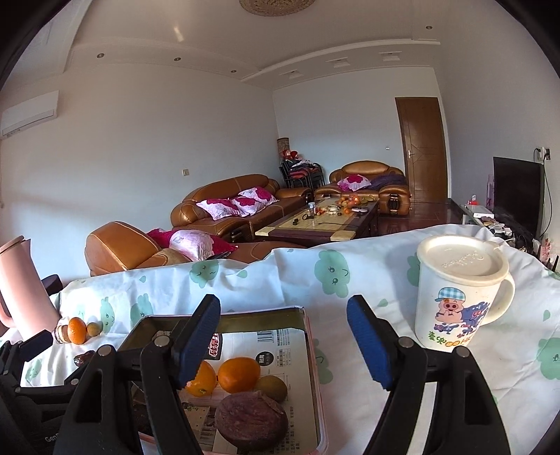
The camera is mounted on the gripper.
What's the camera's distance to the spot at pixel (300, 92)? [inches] 149.8 in
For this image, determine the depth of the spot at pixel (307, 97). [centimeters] 378.7 cm
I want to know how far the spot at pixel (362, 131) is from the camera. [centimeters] 358.7 cm
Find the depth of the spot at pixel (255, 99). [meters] 3.666 m
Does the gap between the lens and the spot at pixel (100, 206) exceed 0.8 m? yep
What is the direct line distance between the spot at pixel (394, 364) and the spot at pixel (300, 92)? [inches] 195.0 in
